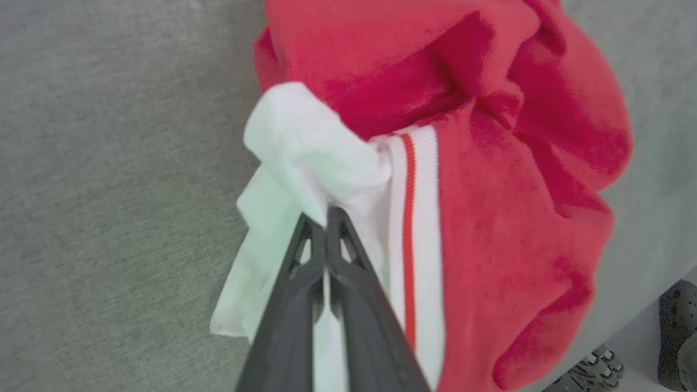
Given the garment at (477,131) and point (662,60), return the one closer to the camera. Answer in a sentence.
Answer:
That would be the garment at (477,131).
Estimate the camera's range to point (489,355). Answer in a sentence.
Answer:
The depth is 13cm.
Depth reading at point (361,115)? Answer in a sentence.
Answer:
The camera is 12cm from point (361,115).
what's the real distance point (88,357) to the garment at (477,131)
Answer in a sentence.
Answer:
I get 17cm.
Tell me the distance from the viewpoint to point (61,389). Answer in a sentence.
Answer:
It's roughly 13cm from the lens.
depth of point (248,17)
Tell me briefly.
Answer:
Maybe 14cm.
